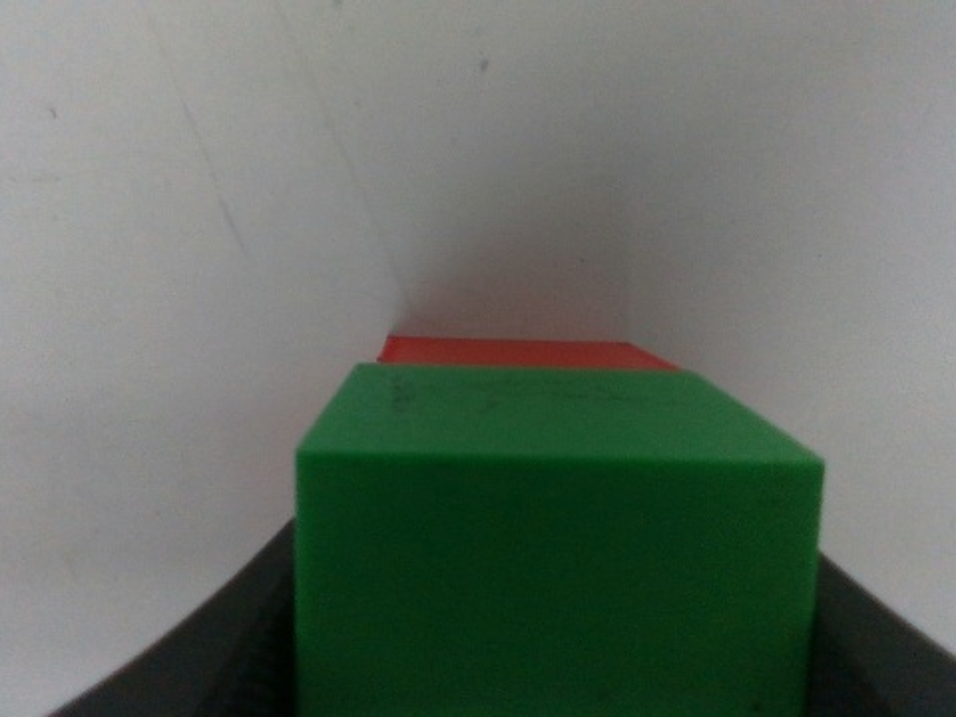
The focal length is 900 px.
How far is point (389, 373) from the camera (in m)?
0.130
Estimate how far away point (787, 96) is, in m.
0.175
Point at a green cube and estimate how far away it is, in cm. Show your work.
Pixel: (560, 516)
Endpoints: (297, 540), (815, 540)
Apparent span = 815 - 297 = 518 px
True span ≈ 5.2 cm
Distance from the camera = focal length × true span / apparent span = 900 × 5.2 / 518 = 9.0 cm
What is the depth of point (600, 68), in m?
0.172
